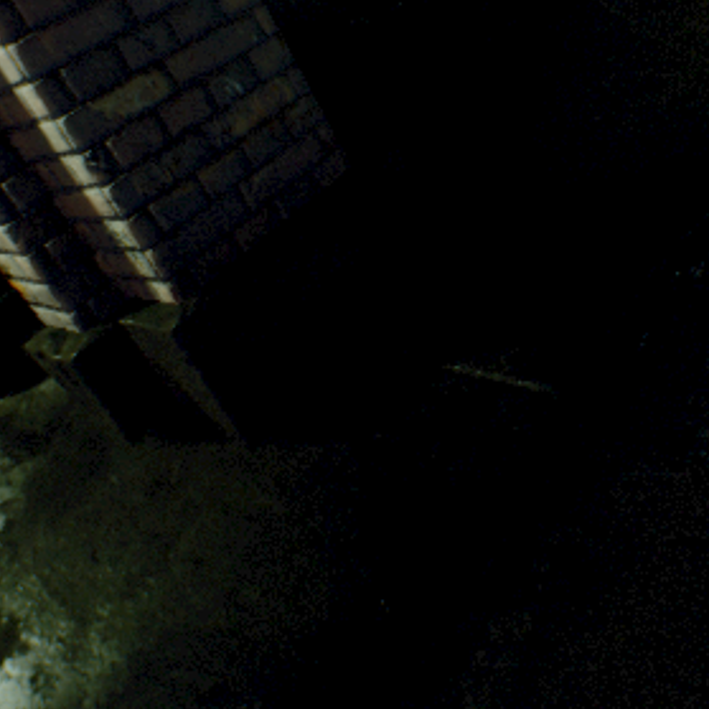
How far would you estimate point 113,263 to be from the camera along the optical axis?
2263 millimetres

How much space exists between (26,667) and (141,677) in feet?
0.98

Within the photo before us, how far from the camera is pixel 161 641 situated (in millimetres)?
1873

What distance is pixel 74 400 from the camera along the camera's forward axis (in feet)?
7.90

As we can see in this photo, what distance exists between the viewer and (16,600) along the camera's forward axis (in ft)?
6.82

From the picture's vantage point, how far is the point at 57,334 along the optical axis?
7.83 feet

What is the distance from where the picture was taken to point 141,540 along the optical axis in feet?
6.92

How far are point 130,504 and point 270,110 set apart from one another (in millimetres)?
1064

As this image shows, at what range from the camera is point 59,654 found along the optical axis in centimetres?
195

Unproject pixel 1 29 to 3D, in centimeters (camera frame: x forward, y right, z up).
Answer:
(176, -77, 73)

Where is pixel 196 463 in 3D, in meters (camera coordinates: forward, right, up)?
(2.22, -0.38, -0.24)

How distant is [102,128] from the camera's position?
193cm

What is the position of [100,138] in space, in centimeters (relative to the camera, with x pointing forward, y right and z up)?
(193, -59, 53)

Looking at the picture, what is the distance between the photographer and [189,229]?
210 cm
